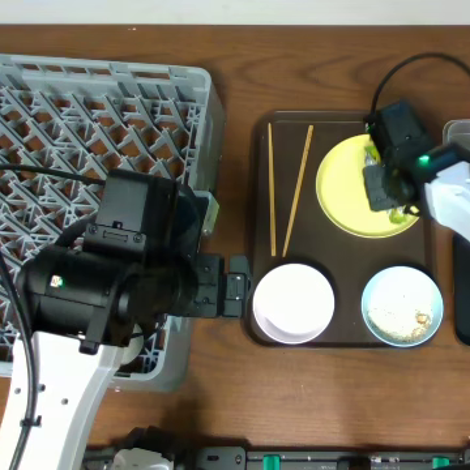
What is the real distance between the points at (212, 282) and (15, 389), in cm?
21.6
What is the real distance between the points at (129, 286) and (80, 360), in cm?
6.0
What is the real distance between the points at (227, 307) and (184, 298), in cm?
5.0
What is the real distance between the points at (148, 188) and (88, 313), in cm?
11.5
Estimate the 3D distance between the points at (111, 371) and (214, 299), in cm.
16.2
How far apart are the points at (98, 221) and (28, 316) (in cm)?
9.6
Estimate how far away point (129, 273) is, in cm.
43.3
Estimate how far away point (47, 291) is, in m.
0.415
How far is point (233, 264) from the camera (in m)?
0.607
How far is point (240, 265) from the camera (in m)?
0.605
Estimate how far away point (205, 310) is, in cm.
58.4
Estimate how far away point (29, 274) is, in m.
0.419
